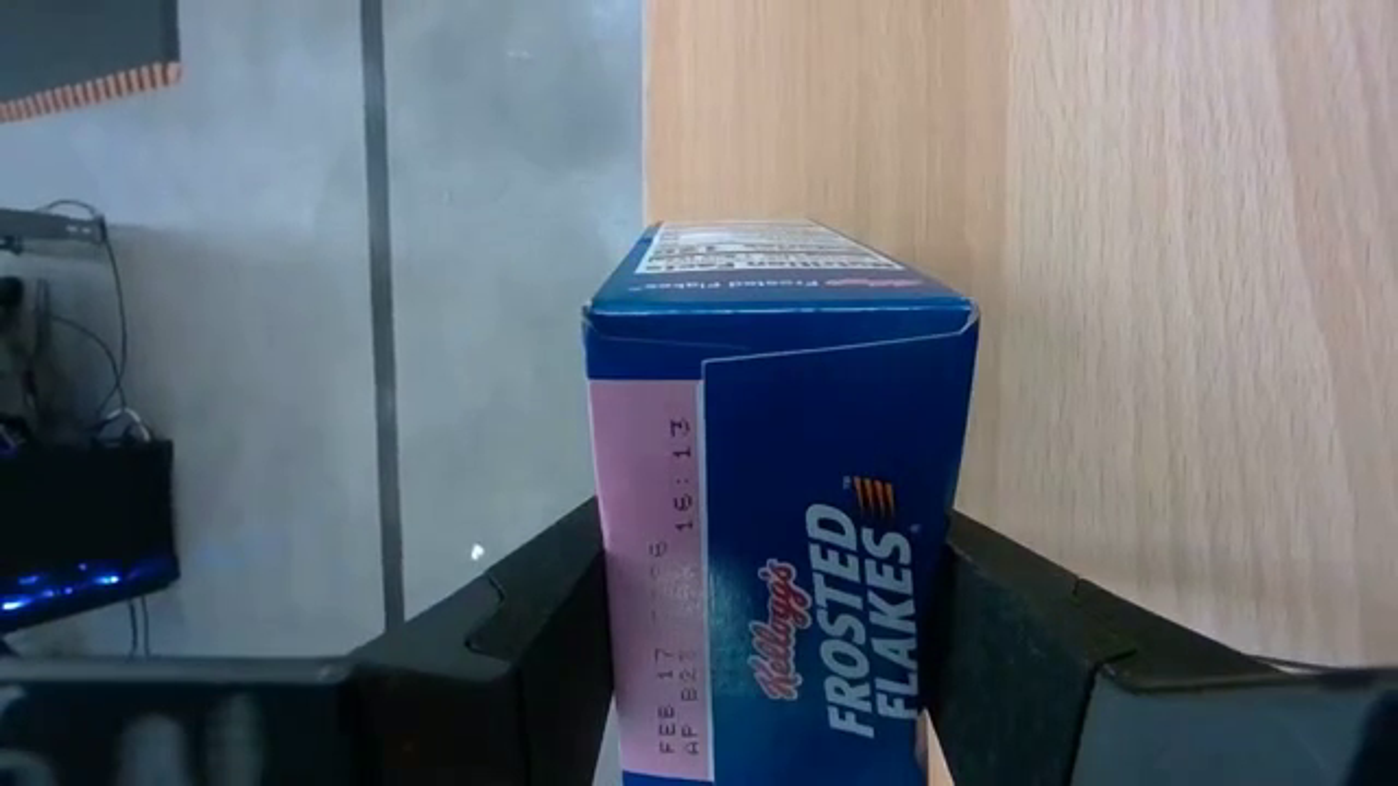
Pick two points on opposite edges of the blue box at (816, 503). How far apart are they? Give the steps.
True size ≈ 3.8 cm
Endpoints: (601, 503), (951, 503)
Size in the image = 951 - 601 = 350 px
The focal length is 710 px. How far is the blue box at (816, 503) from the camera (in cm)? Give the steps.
Distance = focal length × true size / size in the image = 710 × 3.8 / 350 = 7.7 cm
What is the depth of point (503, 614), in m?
0.066
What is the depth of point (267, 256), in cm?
189.2
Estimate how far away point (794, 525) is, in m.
0.077
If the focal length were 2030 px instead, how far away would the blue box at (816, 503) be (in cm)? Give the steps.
Distance = focal length × true size / size in the image = 2030 × 3.8 / 350 = 22.0 cm
